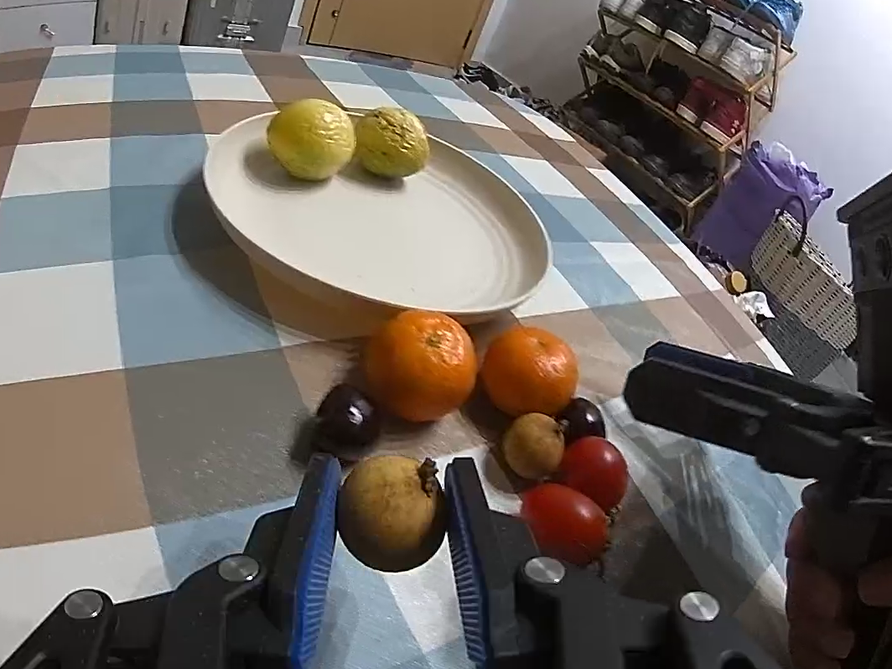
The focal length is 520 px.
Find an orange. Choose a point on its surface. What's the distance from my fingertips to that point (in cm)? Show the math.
Where the fingertips would meet: pixel (390, 472), depth: about 13.1 cm
Orange: pixel (421, 354), depth: about 18.3 cm
Ahead = object depth - fingertip depth = 18.3 - 13.1 = 5.2 cm
Right of the fingertips: about 1.1 cm
Down from the fingertips: about -2.9 cm
Total distance = sqrt(ahead^2 + right^2 + down^2) = sqrt(5.2^2 + 1.1^2 + (-2.9)^2) = 6.1 cm
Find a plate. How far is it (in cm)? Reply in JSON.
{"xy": [448, 236], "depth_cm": 30.5}
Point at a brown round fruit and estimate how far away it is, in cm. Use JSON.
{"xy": [388, 513], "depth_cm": 11.4}
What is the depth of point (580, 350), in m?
0.27
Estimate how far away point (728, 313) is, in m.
0.39
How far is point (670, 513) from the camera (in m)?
0.21
